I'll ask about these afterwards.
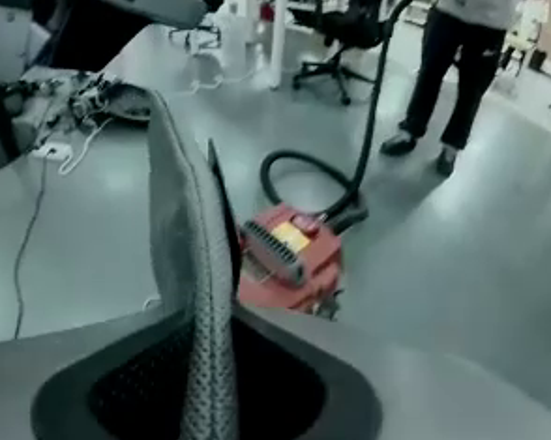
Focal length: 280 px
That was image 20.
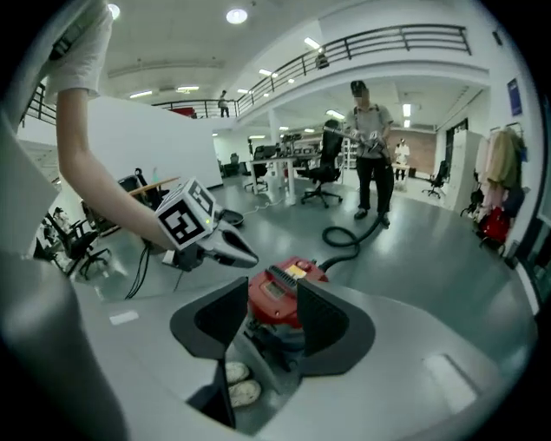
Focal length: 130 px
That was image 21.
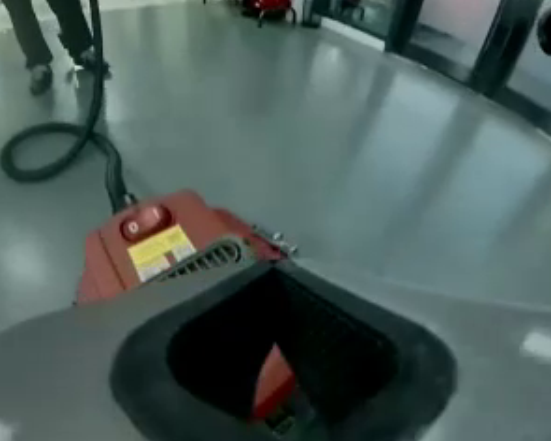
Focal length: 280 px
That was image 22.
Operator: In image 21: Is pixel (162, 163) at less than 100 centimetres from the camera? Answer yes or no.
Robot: No
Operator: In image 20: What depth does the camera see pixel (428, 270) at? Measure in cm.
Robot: 98.6 centimetres
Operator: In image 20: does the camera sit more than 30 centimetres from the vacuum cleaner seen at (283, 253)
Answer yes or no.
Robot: Yes
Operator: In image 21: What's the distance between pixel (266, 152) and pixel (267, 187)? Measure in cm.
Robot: 110.4 centimetres
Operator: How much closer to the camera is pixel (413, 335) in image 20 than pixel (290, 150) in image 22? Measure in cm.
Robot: 18.7 centimetres
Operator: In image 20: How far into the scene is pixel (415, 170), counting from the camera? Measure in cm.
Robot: 136.9 centimetres
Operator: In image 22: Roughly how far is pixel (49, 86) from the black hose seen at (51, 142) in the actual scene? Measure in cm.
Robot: 50.7 centimetres
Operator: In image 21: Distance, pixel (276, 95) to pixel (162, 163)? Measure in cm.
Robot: 342.6 centimetres
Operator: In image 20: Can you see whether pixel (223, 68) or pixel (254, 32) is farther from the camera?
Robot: Pixel (254, 32)
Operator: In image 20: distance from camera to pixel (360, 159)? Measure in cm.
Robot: 115.4 centimetres
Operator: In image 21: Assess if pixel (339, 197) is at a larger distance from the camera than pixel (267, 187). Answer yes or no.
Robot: No
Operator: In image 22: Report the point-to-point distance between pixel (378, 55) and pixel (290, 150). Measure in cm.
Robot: 142.4 centimetres
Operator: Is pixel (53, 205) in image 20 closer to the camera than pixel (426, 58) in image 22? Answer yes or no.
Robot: Yes
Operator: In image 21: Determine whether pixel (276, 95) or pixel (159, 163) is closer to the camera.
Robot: Pixel (159, 163)
